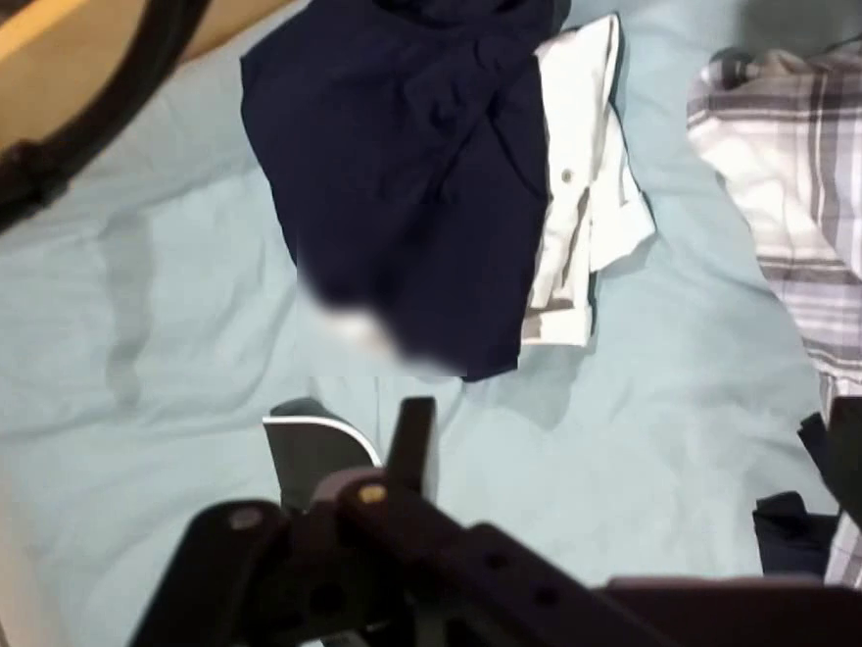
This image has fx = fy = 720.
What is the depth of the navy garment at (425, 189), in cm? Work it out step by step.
Physical size ~ 17.1 cm
Opposite edges: (271, 189), (548, 189)
Size in pixels = 548 - 271 = 277 px
Distance from the camera = focal length * physical size / size in pixels = 720 * 17.1 / 277 = 44.4 cm
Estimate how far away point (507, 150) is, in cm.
45.0
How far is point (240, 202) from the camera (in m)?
0.654
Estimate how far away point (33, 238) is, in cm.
81.4
